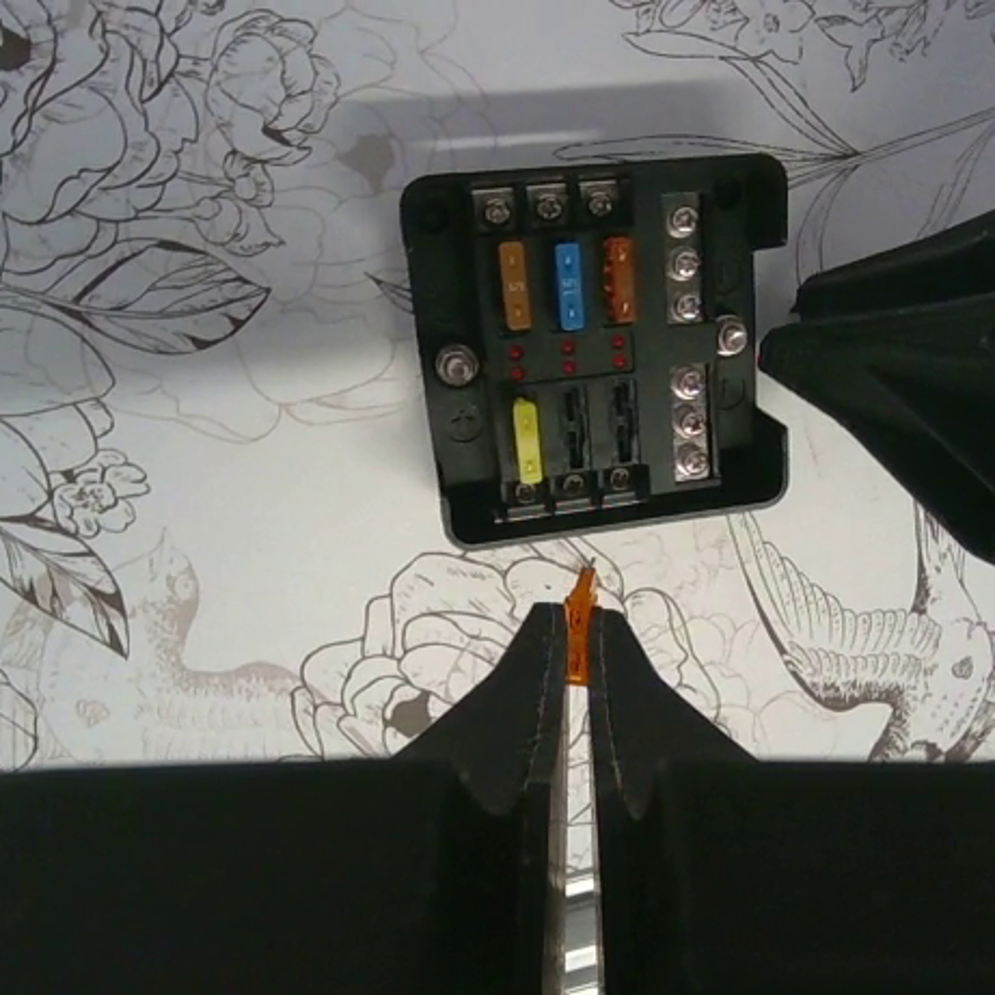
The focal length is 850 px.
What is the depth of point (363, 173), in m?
0.204
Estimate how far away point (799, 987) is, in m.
0.029
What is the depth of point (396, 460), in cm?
22.8
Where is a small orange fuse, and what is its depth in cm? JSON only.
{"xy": [573, 627], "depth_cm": 13.2}
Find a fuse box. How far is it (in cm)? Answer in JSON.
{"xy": [585, 303], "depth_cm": 19.8}
